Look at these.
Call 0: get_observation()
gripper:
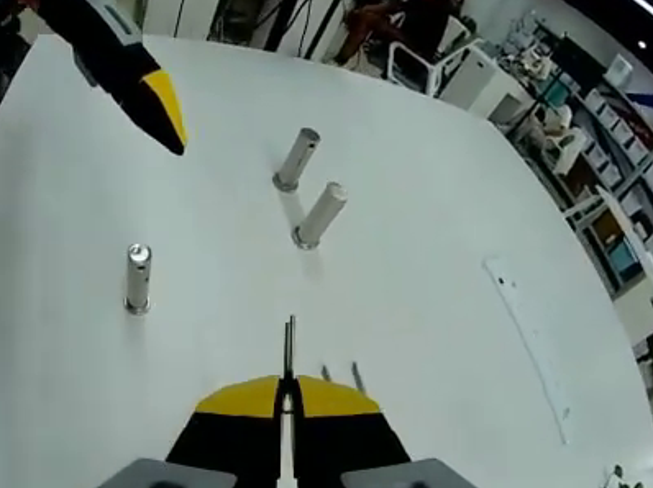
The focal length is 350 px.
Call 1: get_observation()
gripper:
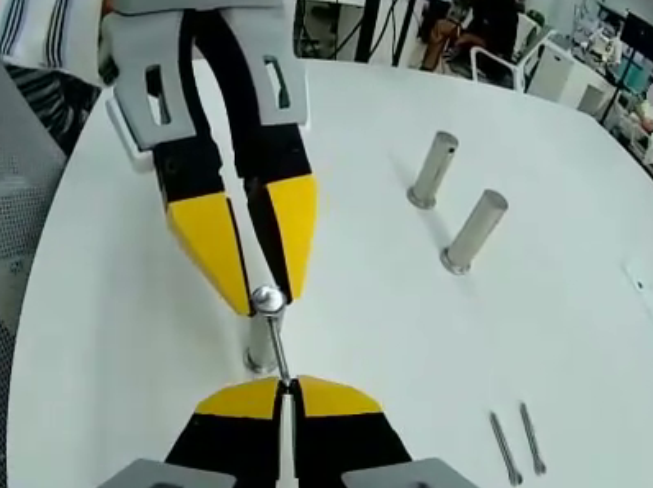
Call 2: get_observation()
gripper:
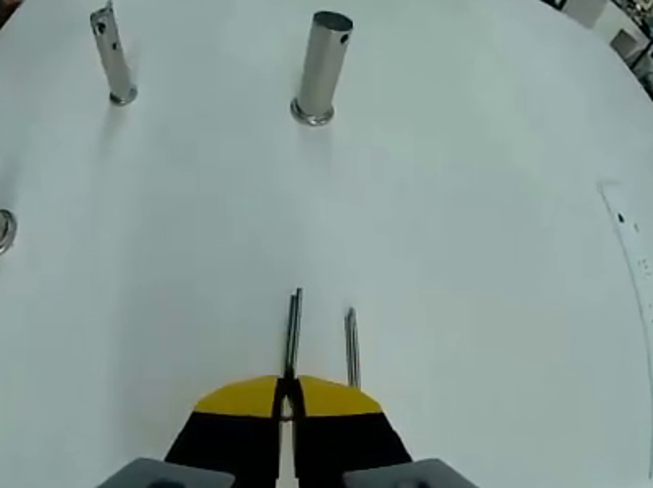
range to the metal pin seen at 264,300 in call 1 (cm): 12.6
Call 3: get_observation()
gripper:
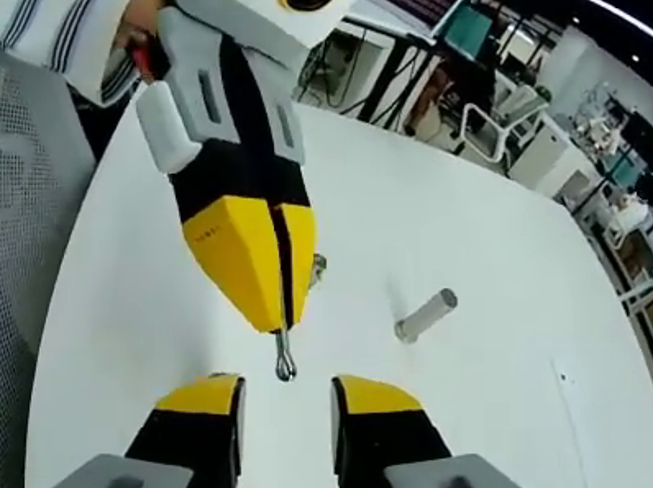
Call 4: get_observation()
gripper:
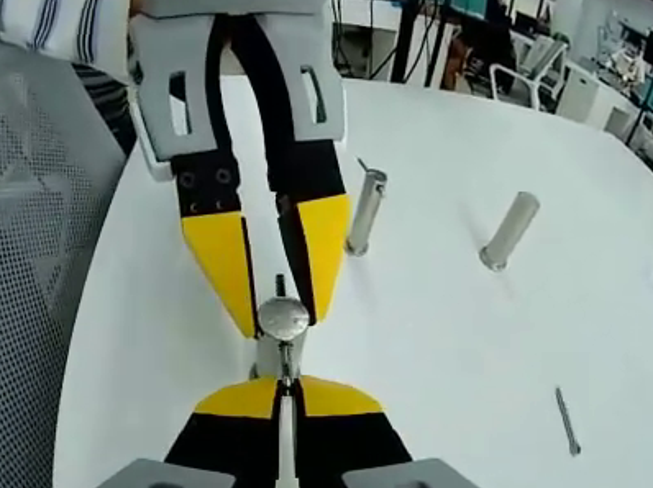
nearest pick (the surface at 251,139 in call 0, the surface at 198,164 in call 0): surface at 198,164 in call 0
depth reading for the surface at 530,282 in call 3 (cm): 50.0
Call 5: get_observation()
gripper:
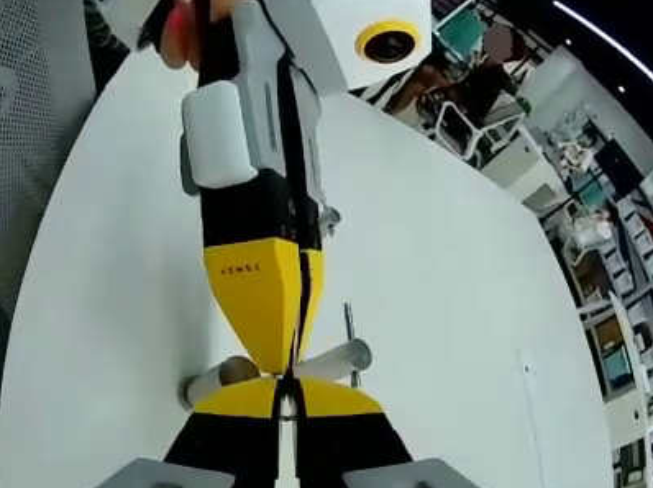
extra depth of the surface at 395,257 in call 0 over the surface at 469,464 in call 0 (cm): 10.5
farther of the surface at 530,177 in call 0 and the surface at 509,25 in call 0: surface at 509,25 in call 0
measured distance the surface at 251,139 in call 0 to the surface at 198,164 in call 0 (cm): 8.0
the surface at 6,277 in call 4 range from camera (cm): 14.7
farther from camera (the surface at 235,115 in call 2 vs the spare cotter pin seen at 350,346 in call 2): surface at 235,115 in call 2
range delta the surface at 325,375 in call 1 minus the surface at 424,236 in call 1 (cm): -8.7
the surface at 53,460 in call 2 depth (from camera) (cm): 9.2
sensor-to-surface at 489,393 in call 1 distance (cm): 18.6
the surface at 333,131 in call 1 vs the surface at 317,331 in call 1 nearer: surface at 317,331 in call 1
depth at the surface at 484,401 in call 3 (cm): 30.6
